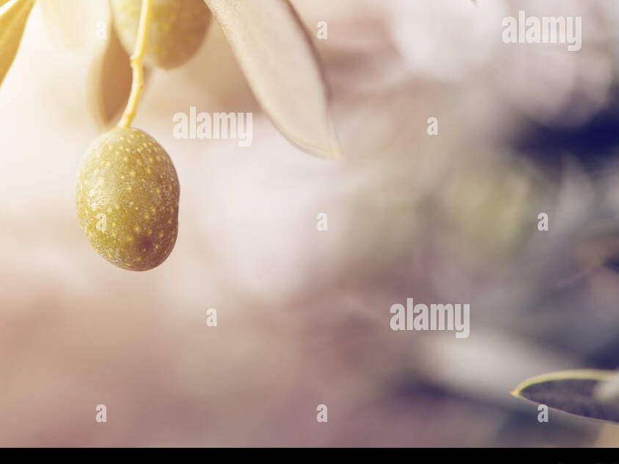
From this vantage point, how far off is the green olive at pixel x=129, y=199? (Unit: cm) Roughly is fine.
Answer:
approximately 10 cm
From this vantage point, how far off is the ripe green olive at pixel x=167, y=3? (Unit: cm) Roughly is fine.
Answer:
approximately 12 cm
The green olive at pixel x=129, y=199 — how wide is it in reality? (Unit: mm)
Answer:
approximately 14 mm
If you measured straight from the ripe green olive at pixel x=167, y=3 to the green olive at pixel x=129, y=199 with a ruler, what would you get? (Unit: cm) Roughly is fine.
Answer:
approximately 3 cm
